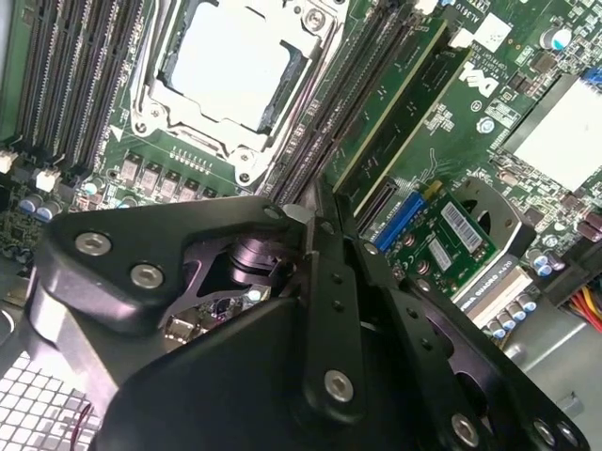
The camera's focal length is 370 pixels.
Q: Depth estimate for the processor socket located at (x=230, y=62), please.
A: I'd estimate 161 mm.
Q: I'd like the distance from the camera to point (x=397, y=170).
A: I'd say 196 mm.
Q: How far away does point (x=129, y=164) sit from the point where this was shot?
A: Somewhere near 185 mm.
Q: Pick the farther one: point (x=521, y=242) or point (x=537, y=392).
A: That's point (x=521, y=242).
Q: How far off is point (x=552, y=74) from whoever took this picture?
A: 172 mm.
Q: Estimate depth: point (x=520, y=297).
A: Point (x=520, y=297) sits about 239 mm away.
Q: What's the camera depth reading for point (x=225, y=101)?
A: It's 170 mm away.
